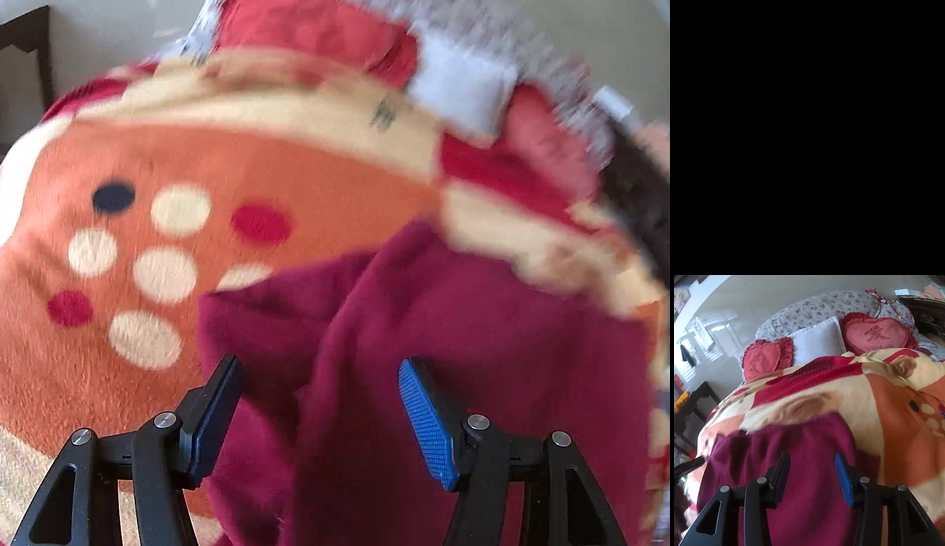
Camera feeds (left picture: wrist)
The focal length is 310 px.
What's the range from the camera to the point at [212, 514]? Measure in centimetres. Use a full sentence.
The depth of the point at [212, 514] is 10.7 cm.
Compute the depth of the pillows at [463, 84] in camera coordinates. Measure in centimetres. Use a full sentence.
From the lens, the pillows at [463, 84] is about 53.7 cm away.
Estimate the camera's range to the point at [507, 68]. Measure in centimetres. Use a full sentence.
The point at [507, 68] has a depth from the camera of 58.1 cm.
